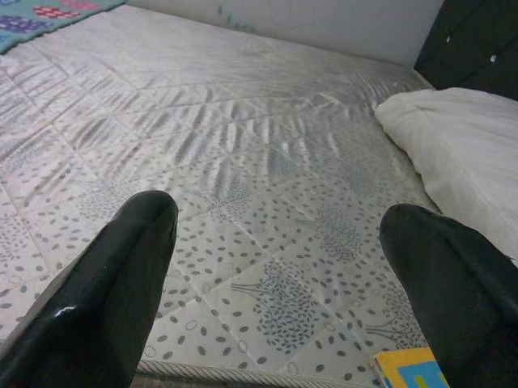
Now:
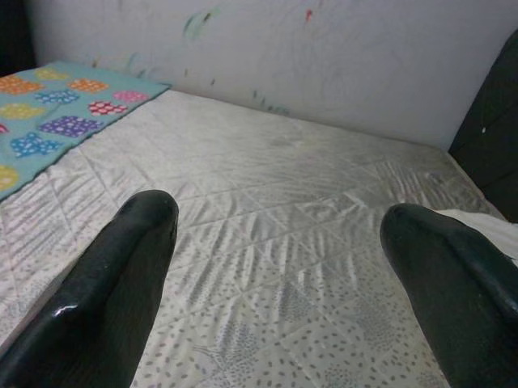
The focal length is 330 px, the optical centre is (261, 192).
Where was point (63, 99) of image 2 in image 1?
[1, 0]
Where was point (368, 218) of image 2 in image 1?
[344, 111]
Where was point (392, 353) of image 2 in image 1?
[377, 200]
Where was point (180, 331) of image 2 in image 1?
[170, 180]
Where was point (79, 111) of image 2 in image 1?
[23, 13]
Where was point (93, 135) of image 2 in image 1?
[44, 34]
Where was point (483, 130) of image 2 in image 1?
[448, 39]
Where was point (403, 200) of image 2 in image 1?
[375, 102]
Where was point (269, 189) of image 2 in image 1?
[244, 85]
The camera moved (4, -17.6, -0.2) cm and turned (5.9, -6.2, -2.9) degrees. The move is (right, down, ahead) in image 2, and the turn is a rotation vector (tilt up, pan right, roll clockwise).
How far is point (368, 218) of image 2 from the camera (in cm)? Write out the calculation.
Match in image 1: (344, 111)
Lens distortion: small
Corrected for the turn = (344, 111) rotated by (-5.9, 6.2, 2.9) degrees = (384, 149)
Parallax in y = 149 − 218 = -69 px
Pixels from centre = 149 − 192 = -43 px
Depth = (focal length × move down − pixels from centre × move ahead) / parallax = (330 × (-17.6) − (-43) × (-0.2)) / (-69) = (-5808 − 8.6) / (-69) = -5816.6 / (-69) = 84.3 cm
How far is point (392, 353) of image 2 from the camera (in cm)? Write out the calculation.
Match in image 1: (377, 200)
Lens distortion: small
Corrected for the turn = (377, 200) rotated by (-5.9, 6.2, 2.9) degrees = (419, 243)
Parallax in y = 243 − 353 = -110 px
Pixels from centre = 243 − 192 = 51 px
Depth = (focal length × move down − pixels from centre × move ahead) / parallax = (330 × (-17.6) − 51 × (-0.2)) / (-110) = (-5808 − (-10.2)) / (-110) = -5797.8 / (-110) = 52.7 cm
